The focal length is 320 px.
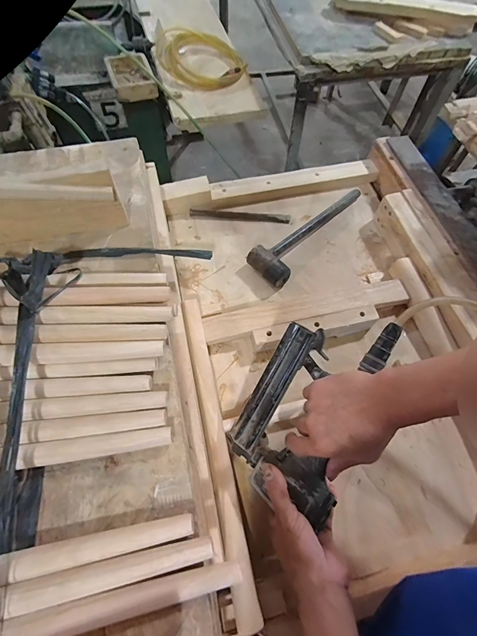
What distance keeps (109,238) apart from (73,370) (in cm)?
22.1

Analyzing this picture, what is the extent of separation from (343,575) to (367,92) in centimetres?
278.7

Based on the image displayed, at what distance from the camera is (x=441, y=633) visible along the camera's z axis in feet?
0.924

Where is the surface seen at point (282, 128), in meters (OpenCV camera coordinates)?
(0.303, -1.299, 2.204)

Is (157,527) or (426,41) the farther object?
(426,41)

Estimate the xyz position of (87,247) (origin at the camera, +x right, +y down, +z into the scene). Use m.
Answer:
(-0.233, -0.110, 0.497)

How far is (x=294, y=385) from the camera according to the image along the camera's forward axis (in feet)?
1.771

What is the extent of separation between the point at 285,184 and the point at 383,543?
698 millimetres

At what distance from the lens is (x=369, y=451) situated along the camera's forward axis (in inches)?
14.13

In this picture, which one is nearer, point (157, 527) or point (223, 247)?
point (157, 527)

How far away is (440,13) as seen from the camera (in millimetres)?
1025

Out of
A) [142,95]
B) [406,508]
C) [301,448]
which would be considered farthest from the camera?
[142,95]

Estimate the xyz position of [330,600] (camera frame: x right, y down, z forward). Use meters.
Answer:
(0.095, 0.293, 0.333)

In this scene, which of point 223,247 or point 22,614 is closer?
point 22,614

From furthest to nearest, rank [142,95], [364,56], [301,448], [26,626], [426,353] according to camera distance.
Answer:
[142,95], [364,56], [426,353], [301,448], [26,626]

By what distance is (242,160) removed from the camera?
6.825ft

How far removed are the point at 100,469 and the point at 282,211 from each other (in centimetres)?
61.1

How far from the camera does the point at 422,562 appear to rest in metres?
0.441

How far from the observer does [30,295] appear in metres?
0.362

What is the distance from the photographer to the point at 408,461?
1.658 ft

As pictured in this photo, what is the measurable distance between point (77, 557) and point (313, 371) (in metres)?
0.326

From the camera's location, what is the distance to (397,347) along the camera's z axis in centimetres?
59.1

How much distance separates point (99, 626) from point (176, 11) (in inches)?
81.60
